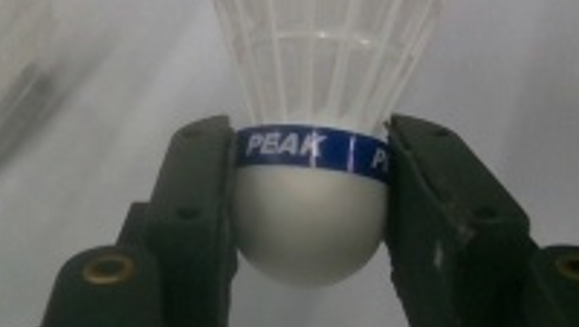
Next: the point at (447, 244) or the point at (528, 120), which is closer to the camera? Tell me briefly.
It's the point at (447, 244).

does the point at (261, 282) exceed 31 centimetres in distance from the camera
no

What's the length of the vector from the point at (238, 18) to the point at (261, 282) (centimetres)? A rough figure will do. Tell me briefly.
roughly 10 centimetres

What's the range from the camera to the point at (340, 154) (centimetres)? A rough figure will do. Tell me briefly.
It's roughly 8 centimetres from the lens.

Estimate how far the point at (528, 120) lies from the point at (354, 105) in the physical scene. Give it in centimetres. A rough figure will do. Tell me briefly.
roughly 16 centimetres

